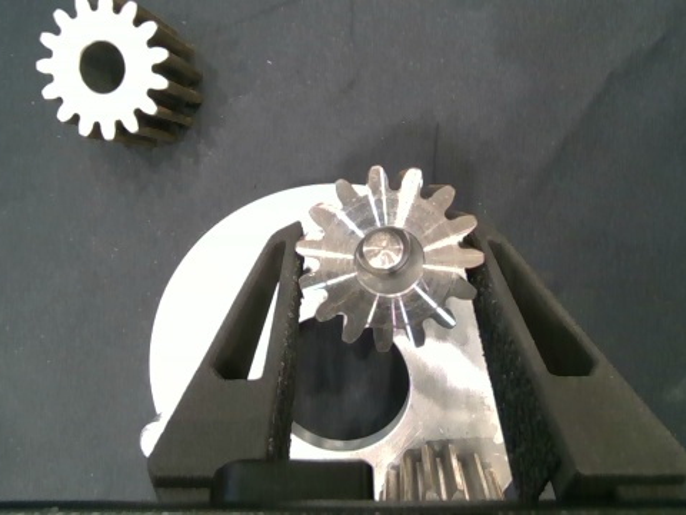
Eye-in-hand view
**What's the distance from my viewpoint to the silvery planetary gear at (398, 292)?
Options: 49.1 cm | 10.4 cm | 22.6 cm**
10.4 cm

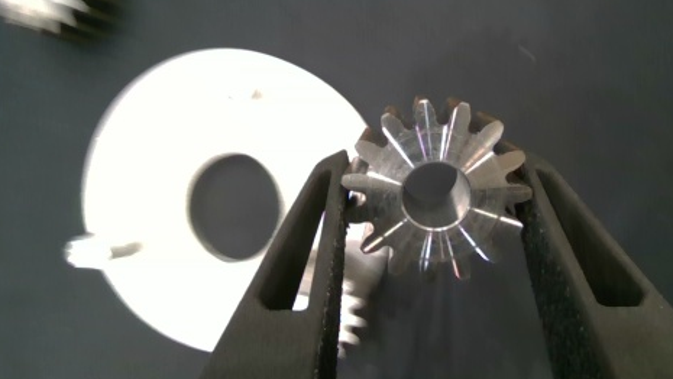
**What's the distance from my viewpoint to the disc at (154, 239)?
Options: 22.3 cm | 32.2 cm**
22.3 cm

